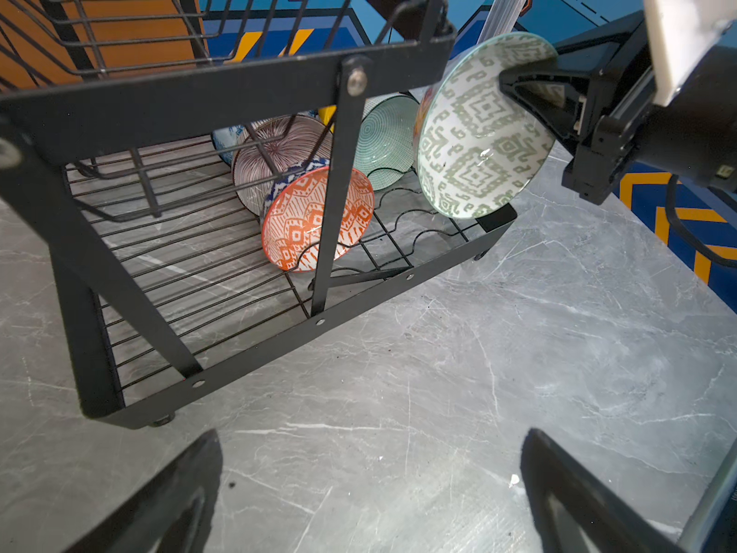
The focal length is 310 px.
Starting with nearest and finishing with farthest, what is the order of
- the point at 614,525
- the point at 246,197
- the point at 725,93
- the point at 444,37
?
the point at 614,525 < the point at 444,37 < the point at 725,93 < the point at 246,197

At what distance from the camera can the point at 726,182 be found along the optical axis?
0.157 metres

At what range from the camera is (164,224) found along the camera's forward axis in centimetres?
33.6

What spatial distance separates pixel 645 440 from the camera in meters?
0.333

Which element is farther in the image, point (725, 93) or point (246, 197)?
point (246, 197)

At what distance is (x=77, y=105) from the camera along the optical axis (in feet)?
0.244

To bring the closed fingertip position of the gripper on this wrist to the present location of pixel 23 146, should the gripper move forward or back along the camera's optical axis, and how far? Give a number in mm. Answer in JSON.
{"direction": "back", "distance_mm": 22}

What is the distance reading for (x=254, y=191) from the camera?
0.343 meters

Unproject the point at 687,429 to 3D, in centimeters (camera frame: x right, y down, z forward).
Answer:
(36.4, 16.3, 35.0)

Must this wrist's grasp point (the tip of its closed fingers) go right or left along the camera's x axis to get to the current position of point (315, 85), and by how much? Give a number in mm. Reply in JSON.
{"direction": "left", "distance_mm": 19}

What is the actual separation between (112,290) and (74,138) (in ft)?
0.200

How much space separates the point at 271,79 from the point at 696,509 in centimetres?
50.2

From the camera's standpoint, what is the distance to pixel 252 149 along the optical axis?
1.085ft

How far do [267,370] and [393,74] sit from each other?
0.829 feet

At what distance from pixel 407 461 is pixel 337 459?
0.063 m

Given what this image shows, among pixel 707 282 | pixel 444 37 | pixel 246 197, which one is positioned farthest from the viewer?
pixel 707 282

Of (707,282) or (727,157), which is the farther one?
(707,282)

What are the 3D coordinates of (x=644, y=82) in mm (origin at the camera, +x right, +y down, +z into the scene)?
(141, -93, 154)

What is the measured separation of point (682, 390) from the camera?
373 mm

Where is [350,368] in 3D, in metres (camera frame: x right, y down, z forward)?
(-0.017, 0.084, 0.306)

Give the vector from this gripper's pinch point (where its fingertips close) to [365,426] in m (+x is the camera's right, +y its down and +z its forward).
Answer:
(-0.004, 0.078, 0.190)

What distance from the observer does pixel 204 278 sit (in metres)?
0.318

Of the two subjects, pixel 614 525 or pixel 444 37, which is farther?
pixel 444 37

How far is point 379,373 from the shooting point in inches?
12.19

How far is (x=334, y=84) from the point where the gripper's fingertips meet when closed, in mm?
113

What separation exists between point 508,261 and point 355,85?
365mm

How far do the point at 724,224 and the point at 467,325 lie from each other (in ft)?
1.616
